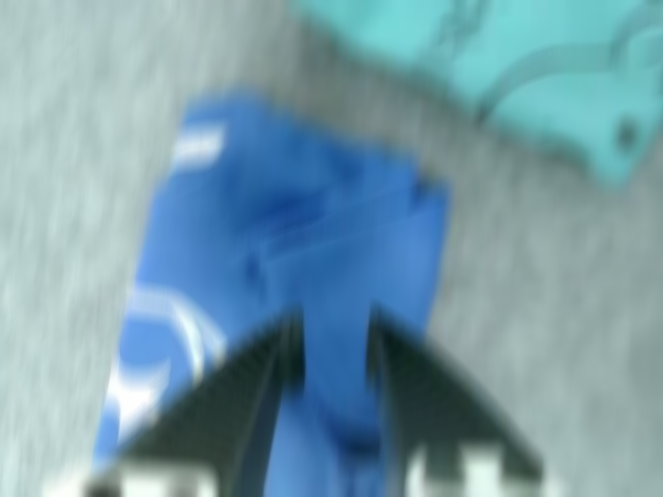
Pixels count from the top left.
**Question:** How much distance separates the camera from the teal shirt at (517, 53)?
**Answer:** 19.2 cm

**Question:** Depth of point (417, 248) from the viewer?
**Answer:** 20.3 cm

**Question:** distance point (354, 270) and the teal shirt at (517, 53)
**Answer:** 11.2 cm

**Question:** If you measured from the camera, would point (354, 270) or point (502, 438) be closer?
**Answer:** point (502, 438)

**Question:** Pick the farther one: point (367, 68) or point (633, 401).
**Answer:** point (367, 68)

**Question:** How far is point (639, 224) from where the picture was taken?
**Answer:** 19.4 cm

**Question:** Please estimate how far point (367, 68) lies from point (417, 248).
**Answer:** 9.0 cm

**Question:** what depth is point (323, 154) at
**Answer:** 21.6 cm

